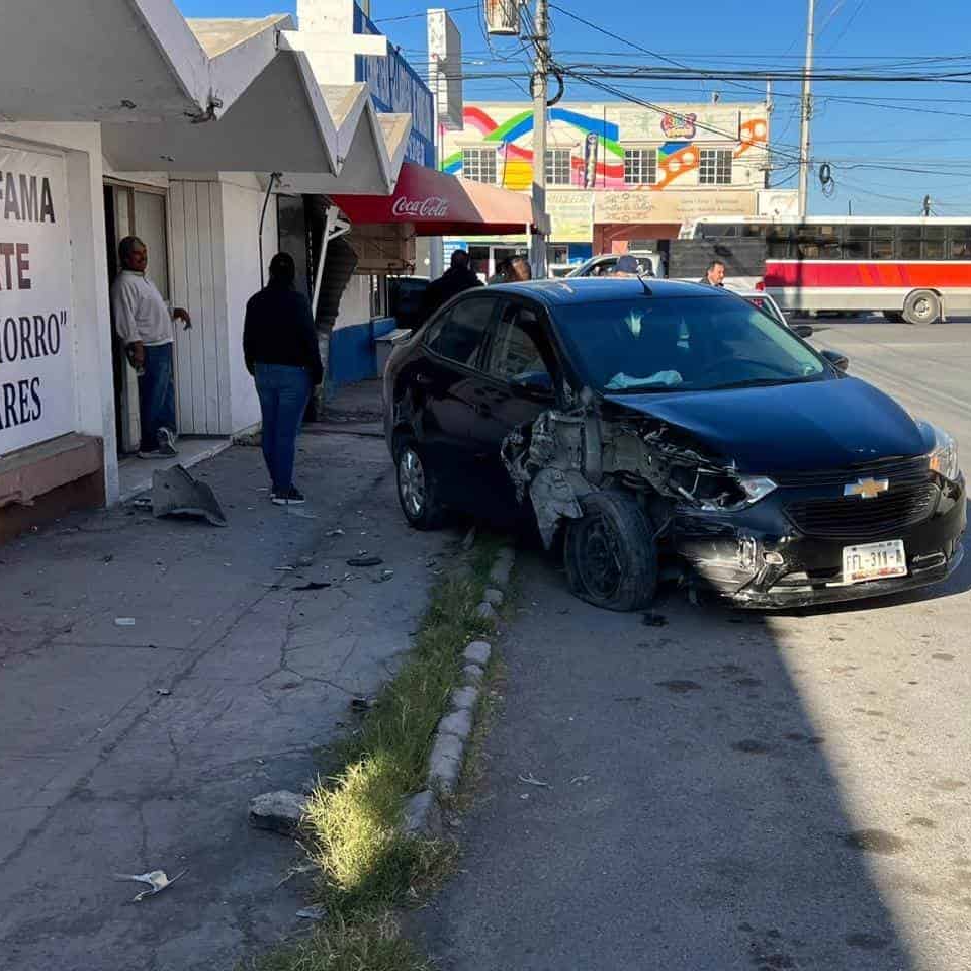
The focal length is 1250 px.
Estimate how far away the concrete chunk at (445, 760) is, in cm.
436.3
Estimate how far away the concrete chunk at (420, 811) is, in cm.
395.5
